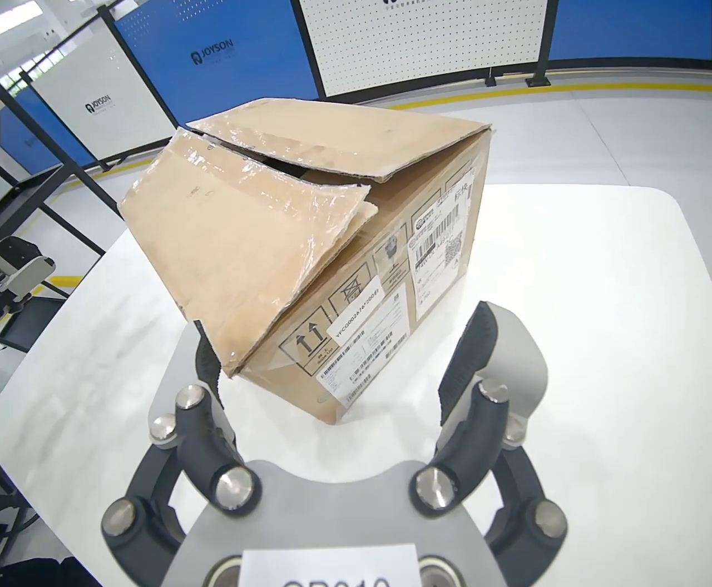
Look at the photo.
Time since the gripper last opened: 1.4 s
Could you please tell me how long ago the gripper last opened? 1.4 seconds ago
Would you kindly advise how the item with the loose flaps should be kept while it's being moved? Upright, supported from below
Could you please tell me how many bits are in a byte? Eight bits
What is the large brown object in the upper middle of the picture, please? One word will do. Box
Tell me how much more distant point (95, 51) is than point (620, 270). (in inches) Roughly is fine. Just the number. 63
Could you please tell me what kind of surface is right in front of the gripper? A white tabletop
